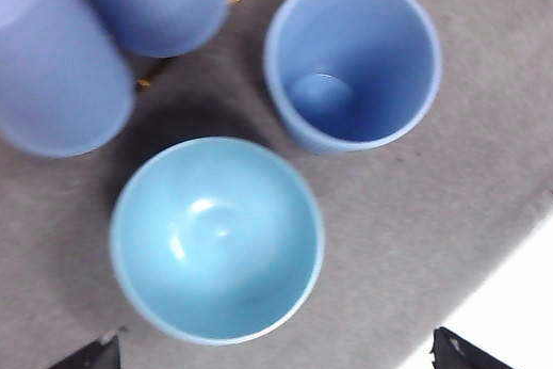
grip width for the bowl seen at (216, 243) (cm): 12
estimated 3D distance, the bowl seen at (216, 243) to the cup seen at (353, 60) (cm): 15
